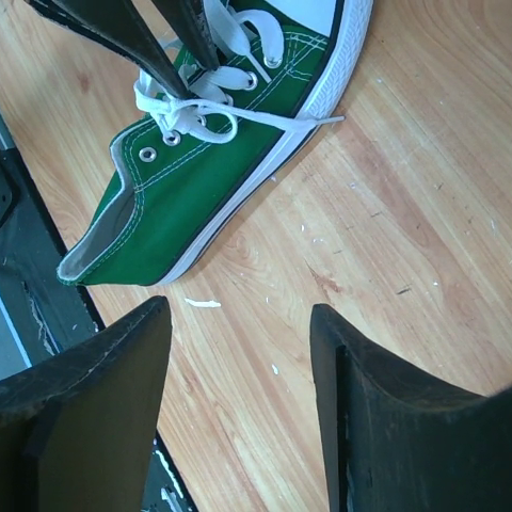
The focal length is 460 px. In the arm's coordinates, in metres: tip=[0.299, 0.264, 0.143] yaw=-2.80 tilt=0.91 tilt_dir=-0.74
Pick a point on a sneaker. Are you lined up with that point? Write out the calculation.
Sneaker: pixel (203, 149)
Going straight down, the gripper lands at: (369, 264)
Offset right in the picture ≈ -0.082 m
Offset up in the picture ≈ 0.064 m
Picture right, in the arm's axes = (cos(yaw), sin(yaw)) = (cos(-2.80), sin(-2.80)) = (-0.942, -0.335)
Picture up, in the arm's axes = (-sin(yaw), cos(yaw)) = (0.335, -0.942)
Move = offset right × picture right + offset up × picture up = -0.082 × (-0.942, -0.335) + 0.064 × (0.335, -0.942) = (0.099, -0.033) m
New position = tip + move = (0.299, 0.264) + (0.099, -0.033) = (0.398, 0.231) m
Distance to move = √(0.099² + (-0.033)²) = 0.104 m
Lined up (within 0.02 m)? 0.104 ≥ 0.02, so no
